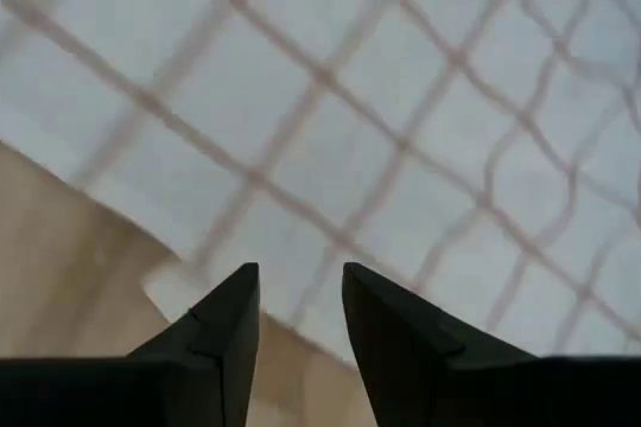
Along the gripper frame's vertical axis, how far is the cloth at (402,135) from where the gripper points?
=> up by 0.025 metres
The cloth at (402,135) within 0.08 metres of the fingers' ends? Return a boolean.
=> false
